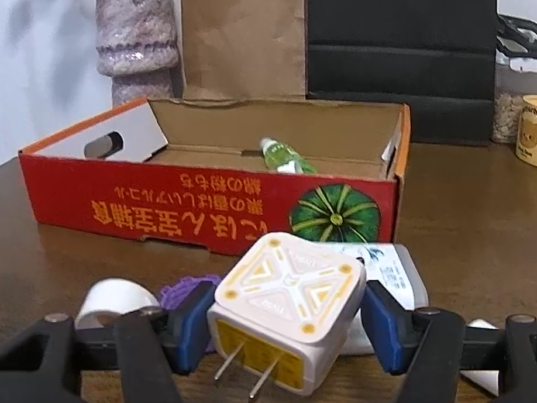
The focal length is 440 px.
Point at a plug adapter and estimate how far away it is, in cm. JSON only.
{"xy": [281, 313], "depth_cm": 11.8}
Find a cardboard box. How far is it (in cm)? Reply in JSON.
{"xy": [170, 170], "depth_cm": 29.5}
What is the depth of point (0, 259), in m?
0.31
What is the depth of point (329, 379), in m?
0.20
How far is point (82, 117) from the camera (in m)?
0.80
